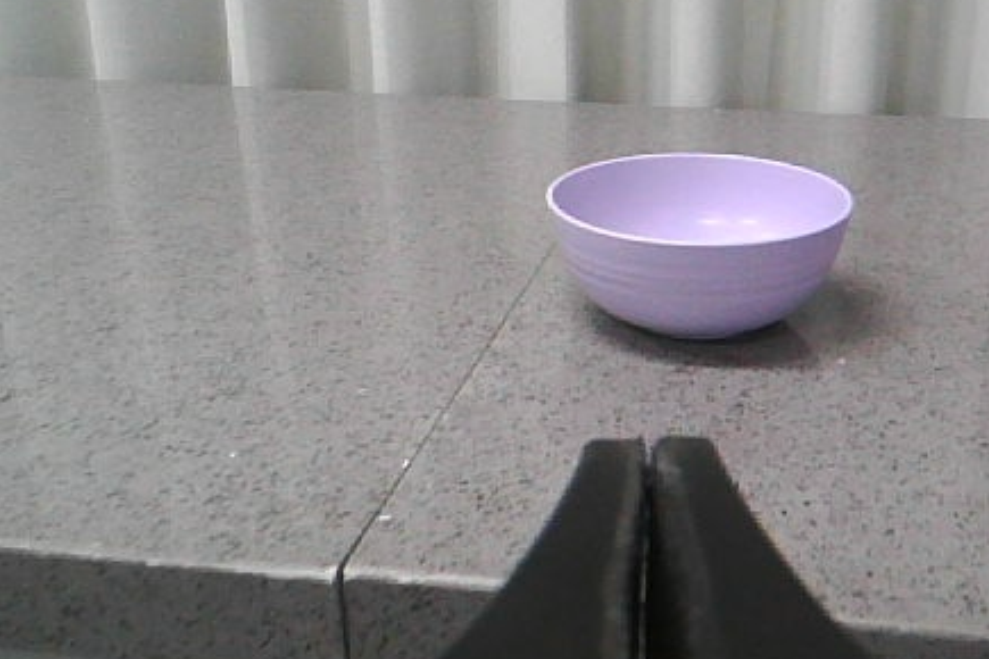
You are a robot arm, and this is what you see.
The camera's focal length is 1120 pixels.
> So how far away from us is the bowl in this picture?
A) 8.1 in
B) 16.8 in
C) 3.9 in
D) 35.1 in
B
> Is the bowl left or right of the robot hand?
A) right
B) left
A
